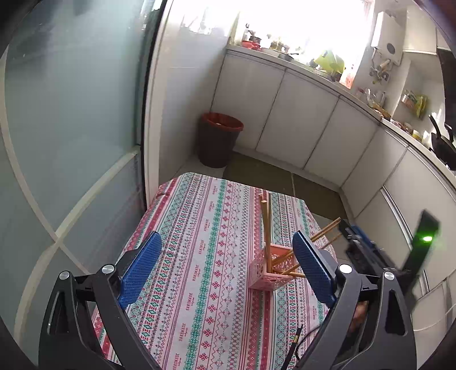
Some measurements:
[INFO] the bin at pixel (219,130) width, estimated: 236 mm.
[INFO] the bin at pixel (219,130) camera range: 956 mm.
